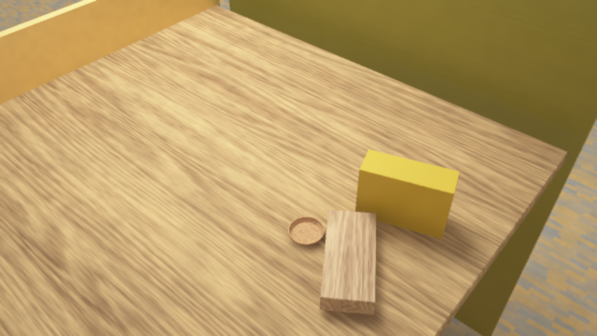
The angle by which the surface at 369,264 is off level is 0 deg.
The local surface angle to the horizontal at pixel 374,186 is 90 deg.
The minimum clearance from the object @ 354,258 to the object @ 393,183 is 0.011 m.
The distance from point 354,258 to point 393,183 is 0.121 m.
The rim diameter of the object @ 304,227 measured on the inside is 0.052 m.
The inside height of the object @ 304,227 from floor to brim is 0.008 m.
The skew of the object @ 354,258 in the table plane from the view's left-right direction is 83 deg.
